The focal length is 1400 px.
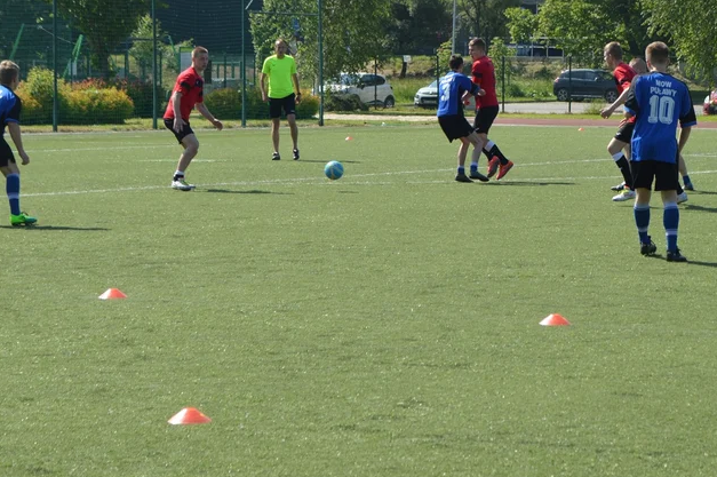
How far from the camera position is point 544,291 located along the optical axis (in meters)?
9.83

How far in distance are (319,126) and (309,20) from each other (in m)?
6.29

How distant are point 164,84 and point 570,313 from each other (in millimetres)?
33906

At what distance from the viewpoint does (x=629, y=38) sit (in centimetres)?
7221

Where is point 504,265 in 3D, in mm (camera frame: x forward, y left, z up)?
(11092, -1164, -219)

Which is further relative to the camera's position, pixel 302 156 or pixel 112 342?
pixel 302 156

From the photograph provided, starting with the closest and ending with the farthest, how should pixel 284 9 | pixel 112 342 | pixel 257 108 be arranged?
1. pixel 112 342
2. pixel 257 108
3. pixel 284 9

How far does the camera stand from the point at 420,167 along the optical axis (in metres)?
22.9

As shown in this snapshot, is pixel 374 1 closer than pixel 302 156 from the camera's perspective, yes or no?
No

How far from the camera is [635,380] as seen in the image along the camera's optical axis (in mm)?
6852

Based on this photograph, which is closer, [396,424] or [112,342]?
[396,424]

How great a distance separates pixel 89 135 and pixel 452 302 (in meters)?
25.9

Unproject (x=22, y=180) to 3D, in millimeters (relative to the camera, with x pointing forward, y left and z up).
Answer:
(20283, 4763, 833)

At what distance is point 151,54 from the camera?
3981cm

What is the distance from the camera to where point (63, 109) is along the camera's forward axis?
37707 mm

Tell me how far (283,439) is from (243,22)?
35130 mm

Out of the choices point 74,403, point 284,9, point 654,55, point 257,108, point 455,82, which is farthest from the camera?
point 284,9

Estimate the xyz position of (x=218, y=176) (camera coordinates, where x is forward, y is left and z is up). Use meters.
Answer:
(20.91, 2.06, 0.92)

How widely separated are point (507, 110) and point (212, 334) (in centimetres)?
5368

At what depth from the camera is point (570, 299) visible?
9.48 meters

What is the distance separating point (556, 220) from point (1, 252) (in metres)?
5.72

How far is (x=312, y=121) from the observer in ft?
144

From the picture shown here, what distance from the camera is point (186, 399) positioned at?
654 cm
